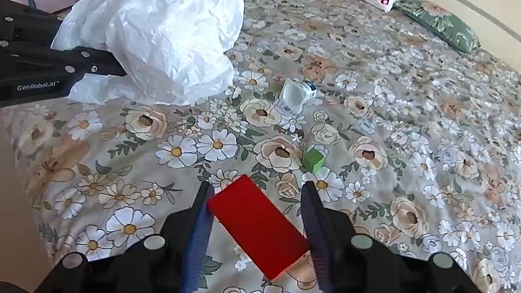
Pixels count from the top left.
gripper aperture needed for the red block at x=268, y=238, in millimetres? 19 millimetres.
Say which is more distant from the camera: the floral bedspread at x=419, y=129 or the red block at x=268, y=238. The floral bedspread.
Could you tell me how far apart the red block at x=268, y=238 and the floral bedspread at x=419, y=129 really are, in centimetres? 70.1 centimetres.
